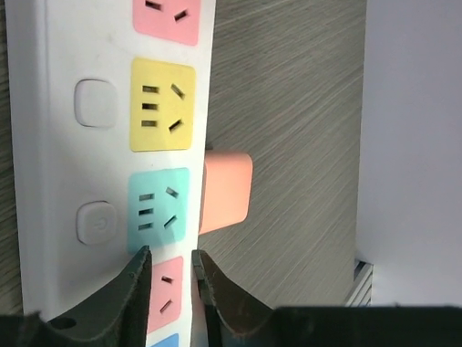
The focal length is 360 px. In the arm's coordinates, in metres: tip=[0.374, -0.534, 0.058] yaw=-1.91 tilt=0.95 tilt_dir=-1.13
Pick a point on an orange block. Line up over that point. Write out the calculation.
Orange block: pixel (225, 192)
Spot straight below the gripper: (157, 247)
Error right in the image ≈ 0.049 m
Error up in the image ≈ 0.016 m
Image right, in the arm's axes = (cos(yaw), sin(yaw)) = (cos(-1.91), sin(-1.91)) = (-0.333, -0.943)
Image up, in the arm's axes = (-sin(yaw), cos(yaw)) = (0.943, -0.333)
Move = error right * image right + error up * image up = 0.049 * (-0.333, -0.943) + 0.016 * (0.943, -0.333) = (-0.001, -0.052) m
Target = tip + move = (0.374, -0.534) + (-0.001, -0.052) = (0.373, -0.586) m
Distance to move = sqrt((-0.001)^2 + (-0.052)^2) = 0.052 m
Already lined up (within 0.02 m)? 0.052 >= 0.02, so no
